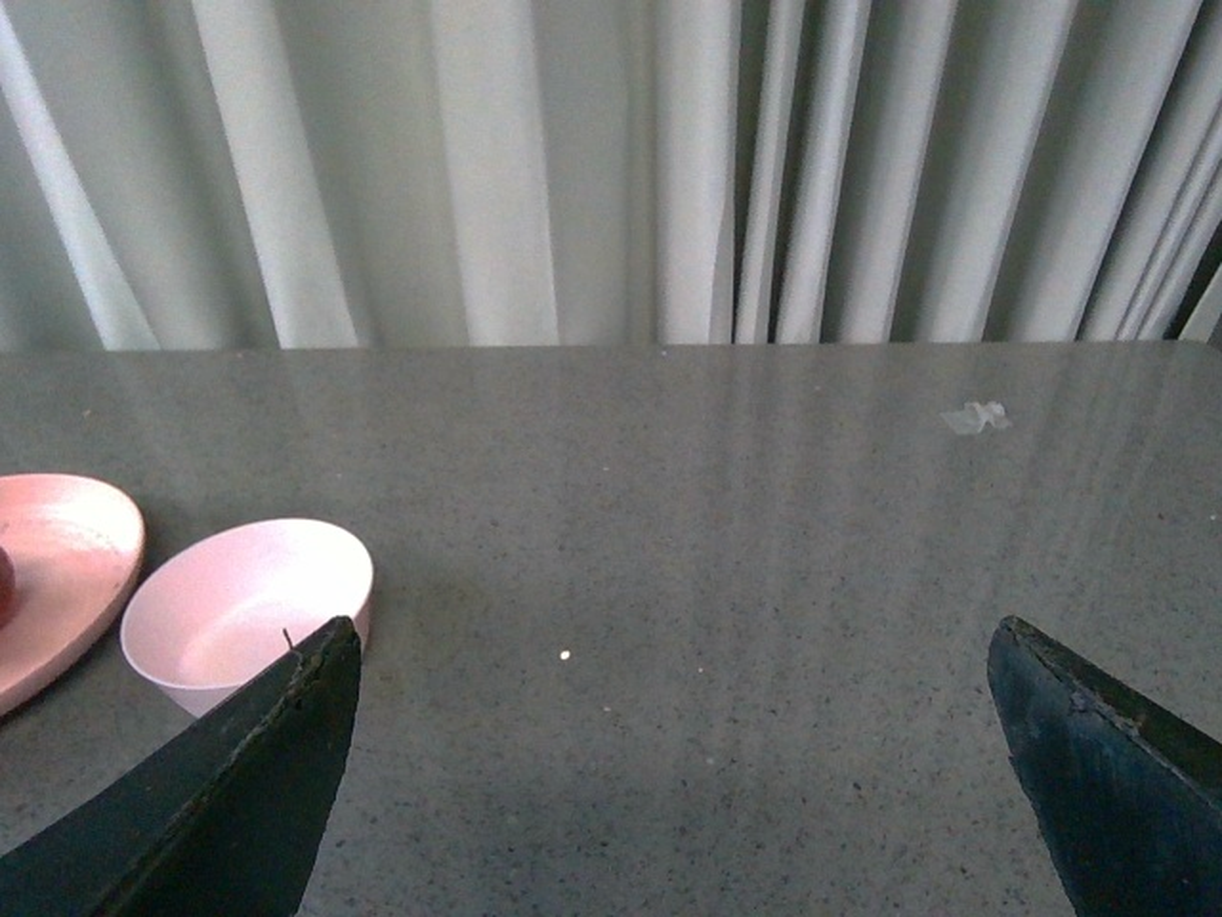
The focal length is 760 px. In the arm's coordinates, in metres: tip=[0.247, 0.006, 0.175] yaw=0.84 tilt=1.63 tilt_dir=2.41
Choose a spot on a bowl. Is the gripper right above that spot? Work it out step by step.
Bowl: at (226, 606)
Going straight down, the gripper lands: below the image
Error right in the image ≈ -0.231 m
Error up in the image ≈ 0.262 m
Image right, in the arm's axes = (cos(yaw), sin(yaw)) = (cos(0.84), sin(0.84)) = (0.667, 0.745)
Image up, in the arm's axes = (-sin(yaw), cos(yaw)) = (-0.745, 0.667)
Move = error right × image right + error up × image up = -0.231 × (0.667, 0.745) + 0.262 × (-0.745, 0.667) = (-0.349, 0.003) m
New position = tip + move = (0.247, 0.006) + (-0.349, 0.003) = (-0.102, 0.009) m
Distance to move = √((-0.349)² + 0.003²) = 0.349 m
Lined up (within 0.02 m)? 0.349 ≥ 0.02, so no
